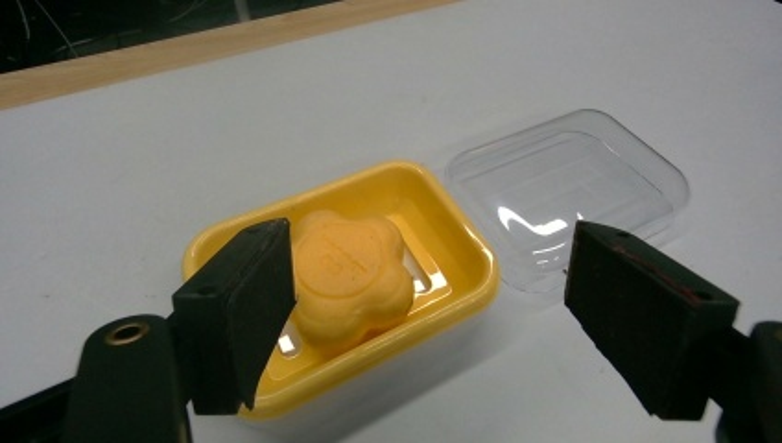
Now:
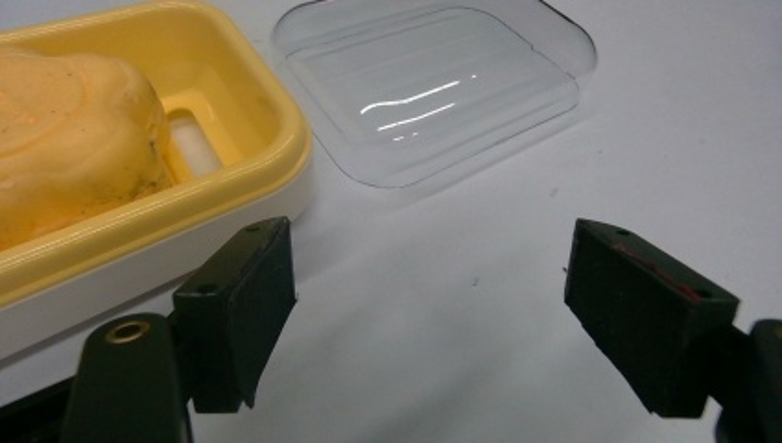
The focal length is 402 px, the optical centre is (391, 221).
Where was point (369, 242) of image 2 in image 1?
[525, 334]
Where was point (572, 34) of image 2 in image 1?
[666, 155]
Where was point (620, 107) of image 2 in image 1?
[708, 226]
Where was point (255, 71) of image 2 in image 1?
[460, 221]
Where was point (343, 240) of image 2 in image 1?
[508, 332]
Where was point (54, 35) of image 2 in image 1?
[331, 191]
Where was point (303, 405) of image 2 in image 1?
out of view
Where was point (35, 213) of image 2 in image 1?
[365, 325]
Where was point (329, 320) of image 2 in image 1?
[506, 390]
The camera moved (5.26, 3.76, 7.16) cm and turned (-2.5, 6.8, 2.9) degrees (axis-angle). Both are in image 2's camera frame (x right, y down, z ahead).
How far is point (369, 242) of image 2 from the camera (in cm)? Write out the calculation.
In image 1: (525, 334)
Lens distortion: small
Without the rotation = (525, 334) rotated by (2.5, -6.8, -2.9) degrees = (477, 307)
Shift in x = 477 - 369 = 108 px
Pixels from centre = 477 - 391 = 86 px
Depth = (focal length * move right - pixels from centre * move ahead) / shift = (402 * 5.26 - 86 * 7.16) / 108 = (2114.52 - 615.76) / 108 = 1498.76 / 108 = 13.9 cm
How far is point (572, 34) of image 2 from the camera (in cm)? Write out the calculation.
In image 1: (666, 155)
Lens distortion: small
Without the rotation = (666, 155) rotated by (2.5, -6.8, -2.9) degrees = (599, 130)
Shift in y = 130 - 34 = 96 px
Pixels from centre = 130 - 221 = -91 px
Depth = (focal length * move down - pixels from centre * move ahead) / shift = (402 * 3.76 - (-91) * 7.16) / 96 = (1511.52 - (-651.56)) / 96 = 2163.08 / 96 = 22.5 cm
